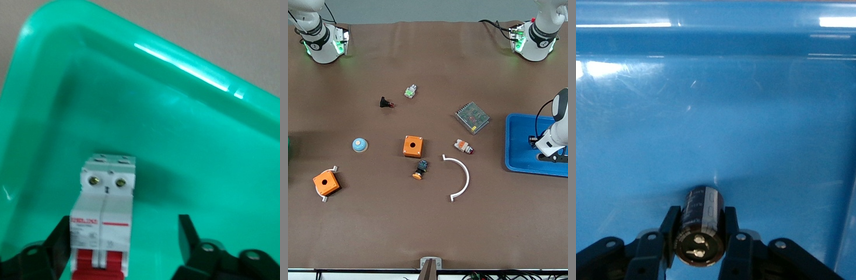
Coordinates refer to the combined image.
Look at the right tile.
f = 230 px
Q1. So how far is the capacitor @ (699, 230) from the tray floor @ (702, 117)?
A1. about 7.2 cm

Q2. So how far is the spot at (657, 142) from the spot at (660, 230)?
A2. about 6.0 cm

Q3. So how far is the spot at (823, 251) from the spot at (678, 187)?
A3. about 13.4 cm

Q4. So how far is the spot at (736, 260) from the spot at (615, 233)?
A4. about 13.1 cm

Q5. camera distance: the tray floor @ (702, 117) less than the capacitor @ (699, 230)? (Y/N)
A5. N

Q6. Is the spot at (736, 260) nearer to the point the photo was taken from than the spot at (657, 142)? (Y/N)
A6. Y

